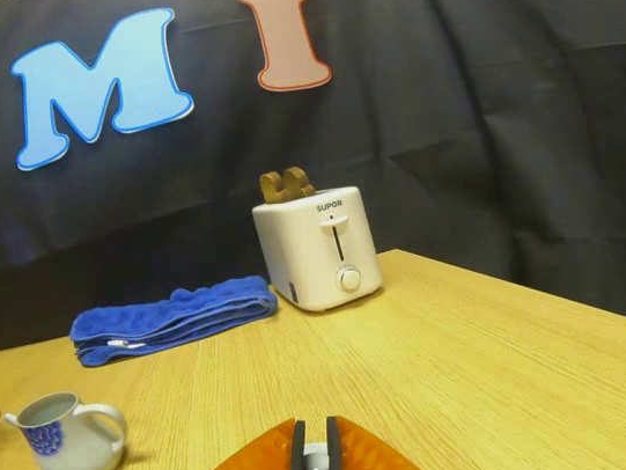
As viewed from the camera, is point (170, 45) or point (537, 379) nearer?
point (537, 379)

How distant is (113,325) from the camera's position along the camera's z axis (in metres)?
0.519

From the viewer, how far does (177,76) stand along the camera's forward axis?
2.062 feet

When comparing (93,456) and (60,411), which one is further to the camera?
(60,411)

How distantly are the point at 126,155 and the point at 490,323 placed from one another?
0.644m

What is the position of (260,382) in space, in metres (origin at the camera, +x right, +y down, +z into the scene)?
(-0.048, 0.153, 0.315)

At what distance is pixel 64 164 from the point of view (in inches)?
22.58

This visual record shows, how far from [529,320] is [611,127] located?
1.363ft

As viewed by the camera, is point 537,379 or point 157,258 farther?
point 157,258

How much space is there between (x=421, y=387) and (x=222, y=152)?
1.892 ft

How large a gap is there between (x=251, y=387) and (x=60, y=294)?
513mm

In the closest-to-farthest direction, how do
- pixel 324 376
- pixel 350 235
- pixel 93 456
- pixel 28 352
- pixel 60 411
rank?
pixel 93 456 < pixel 60 411 < pixel 324 376 < pixel 350 235 < pixel 28 352

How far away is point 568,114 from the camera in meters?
0.503

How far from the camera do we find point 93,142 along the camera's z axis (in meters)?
0.589

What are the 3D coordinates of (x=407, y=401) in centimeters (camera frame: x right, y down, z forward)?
(6.9, 13.3, 23.6)

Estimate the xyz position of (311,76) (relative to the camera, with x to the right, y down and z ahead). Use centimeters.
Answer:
(-0.2, -37.9, 72.3)

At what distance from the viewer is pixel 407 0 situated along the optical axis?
686 millimetres

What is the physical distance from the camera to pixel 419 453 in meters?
0.175

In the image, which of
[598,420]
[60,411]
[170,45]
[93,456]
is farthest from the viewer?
[170,45]

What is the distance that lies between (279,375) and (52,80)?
0.743 metres

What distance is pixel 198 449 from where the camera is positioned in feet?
0.709

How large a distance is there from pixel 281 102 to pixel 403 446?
0.695 m

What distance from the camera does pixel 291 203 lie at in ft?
1.587
